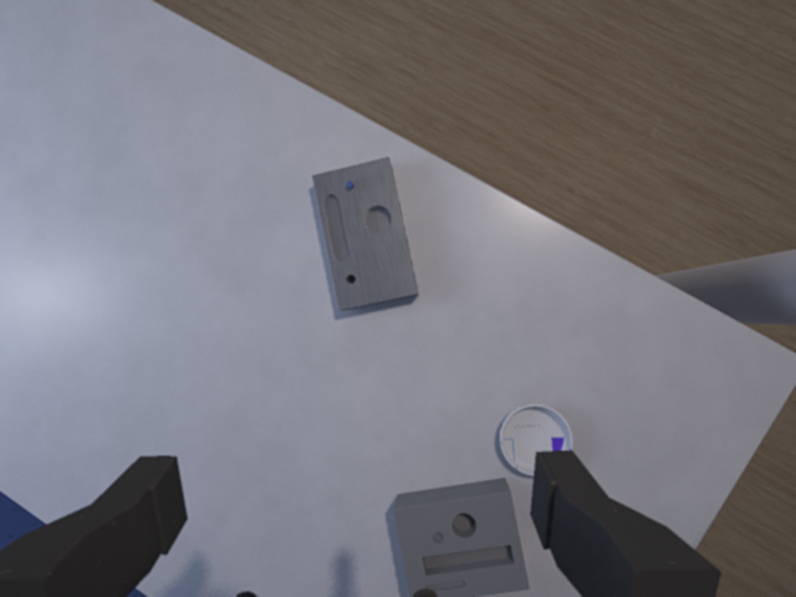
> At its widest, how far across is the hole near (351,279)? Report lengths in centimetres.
Around 1.0 centimetres.
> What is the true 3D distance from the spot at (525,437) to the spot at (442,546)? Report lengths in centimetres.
Around 13.8 centimetres.
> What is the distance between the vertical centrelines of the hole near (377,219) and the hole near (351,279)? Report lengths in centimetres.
Around 6.9 centimetres.
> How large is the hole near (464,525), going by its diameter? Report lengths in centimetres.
Around 2.4 centimetres.
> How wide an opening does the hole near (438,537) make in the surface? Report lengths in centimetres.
Around 1.0 centimetres.
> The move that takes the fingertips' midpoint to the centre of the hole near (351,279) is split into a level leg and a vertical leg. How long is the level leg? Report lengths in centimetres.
Around 11.4 centimetres.
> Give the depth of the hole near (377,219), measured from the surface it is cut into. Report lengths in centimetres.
Around 1.1 centimetres.
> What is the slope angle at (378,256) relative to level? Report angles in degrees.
Around 0°.
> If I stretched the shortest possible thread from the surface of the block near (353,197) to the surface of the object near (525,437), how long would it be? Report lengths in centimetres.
Around 15.6 centimetres.
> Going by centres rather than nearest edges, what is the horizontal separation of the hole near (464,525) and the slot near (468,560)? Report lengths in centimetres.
Around 3.4 centimetres.
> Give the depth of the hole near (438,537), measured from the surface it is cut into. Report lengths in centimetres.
Around 0.4 centimetres.
